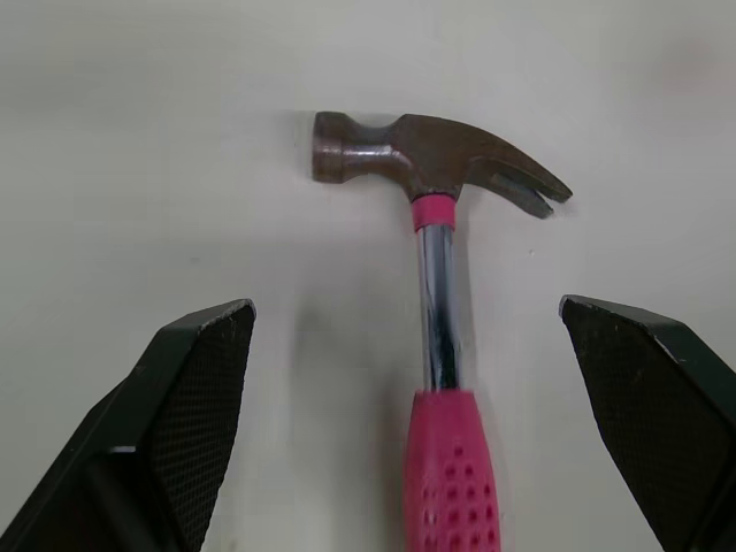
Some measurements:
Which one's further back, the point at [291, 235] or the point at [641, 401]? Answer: the point at [291, 235]
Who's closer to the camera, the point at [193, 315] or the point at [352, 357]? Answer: the point at [193, 315]
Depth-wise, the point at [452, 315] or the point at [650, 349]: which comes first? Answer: the point at [650, 349]
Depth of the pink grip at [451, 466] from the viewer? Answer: 11 cm
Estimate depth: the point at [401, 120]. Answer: 13 cm
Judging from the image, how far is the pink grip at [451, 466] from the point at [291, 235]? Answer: 7 cm
